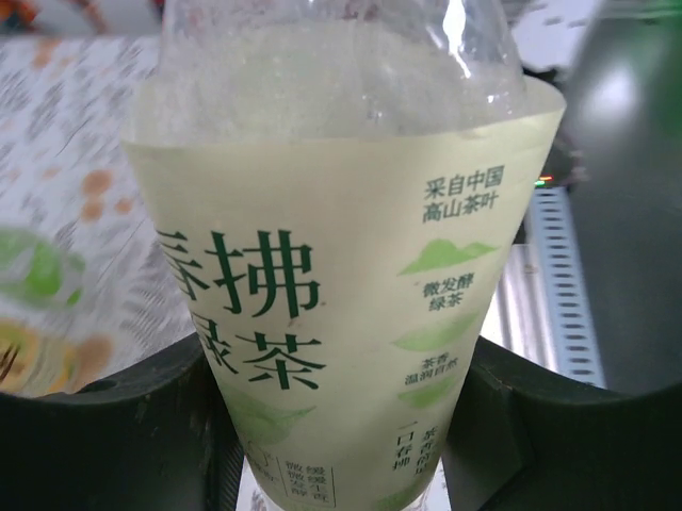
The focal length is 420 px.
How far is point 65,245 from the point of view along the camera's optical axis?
48.0cm

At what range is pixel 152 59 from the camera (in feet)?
1.971

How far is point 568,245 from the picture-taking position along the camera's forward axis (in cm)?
44.7

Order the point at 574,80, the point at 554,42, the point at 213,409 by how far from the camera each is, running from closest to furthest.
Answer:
the point at 213,409 < the point at 554,42 < the point at 574,80

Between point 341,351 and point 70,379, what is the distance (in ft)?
1.452

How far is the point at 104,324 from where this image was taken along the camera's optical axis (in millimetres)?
439

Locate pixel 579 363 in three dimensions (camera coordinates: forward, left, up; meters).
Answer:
(0.398, -0.233, -0.103)

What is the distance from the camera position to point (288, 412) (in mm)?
78

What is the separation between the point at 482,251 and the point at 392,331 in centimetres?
1.9

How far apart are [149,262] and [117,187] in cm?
11.7

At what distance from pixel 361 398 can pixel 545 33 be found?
37.4 centimetres

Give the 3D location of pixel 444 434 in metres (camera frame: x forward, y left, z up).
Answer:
(0.100, -0.026, -0.043)

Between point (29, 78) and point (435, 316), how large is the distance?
0.751 m

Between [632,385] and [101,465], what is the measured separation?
46.3cm

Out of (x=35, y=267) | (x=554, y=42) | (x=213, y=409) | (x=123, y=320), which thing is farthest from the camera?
(x=123, y=320)

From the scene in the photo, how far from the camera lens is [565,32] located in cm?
33.3

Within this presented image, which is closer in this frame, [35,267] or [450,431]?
[450,431]

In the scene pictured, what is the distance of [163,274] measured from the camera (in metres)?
0.460

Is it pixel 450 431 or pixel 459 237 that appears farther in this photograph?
pixel 450 431

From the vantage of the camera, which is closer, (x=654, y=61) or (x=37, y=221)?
(x=37, y=221)

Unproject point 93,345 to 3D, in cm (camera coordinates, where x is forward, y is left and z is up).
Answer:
(43.0, 25.3, -9.3)

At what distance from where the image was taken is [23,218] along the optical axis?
499 mm

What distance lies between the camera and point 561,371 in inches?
15.57
